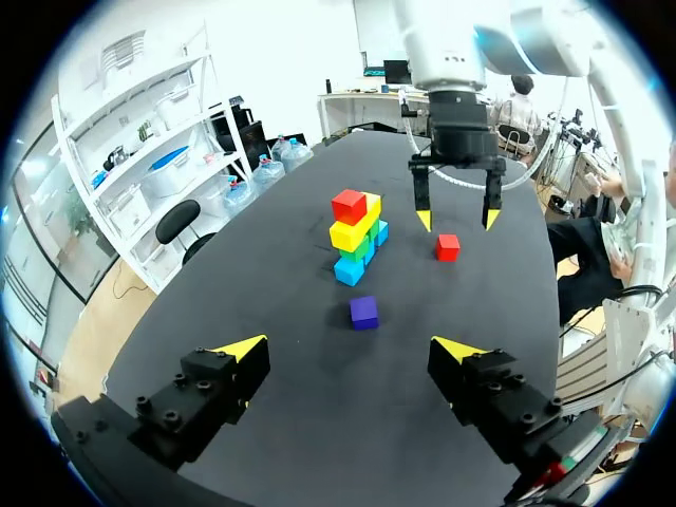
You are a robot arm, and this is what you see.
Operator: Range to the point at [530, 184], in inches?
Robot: It's 18.6 in away.
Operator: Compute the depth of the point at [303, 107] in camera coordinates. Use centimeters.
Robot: About 224.7 cm from the camera.
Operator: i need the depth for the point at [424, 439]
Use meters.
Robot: Depth: 0.168 m.
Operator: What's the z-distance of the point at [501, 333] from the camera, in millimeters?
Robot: It's roughly 234 mm from the lens.
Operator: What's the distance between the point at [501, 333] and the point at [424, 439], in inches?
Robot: About 6.6 in.
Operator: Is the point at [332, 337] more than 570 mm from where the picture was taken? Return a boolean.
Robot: False
